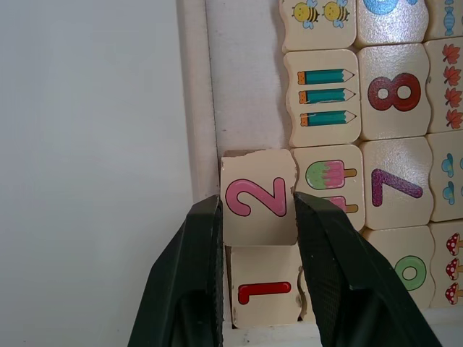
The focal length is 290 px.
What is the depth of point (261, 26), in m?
0.106
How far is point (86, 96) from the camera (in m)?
0.105
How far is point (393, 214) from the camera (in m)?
0.114
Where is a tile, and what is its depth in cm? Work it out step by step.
Pixel: (396, 108)
Edge pixels: (392, 45), (397, 137)
Apparent span = √((397 − 392)² + (137 − 45)²) = 92 px
Physical span ≈ 3.5 cm
Distance from the camera = focal length × physical span / apparent span = 290 × 3.5 / 92 = 11.0 cm
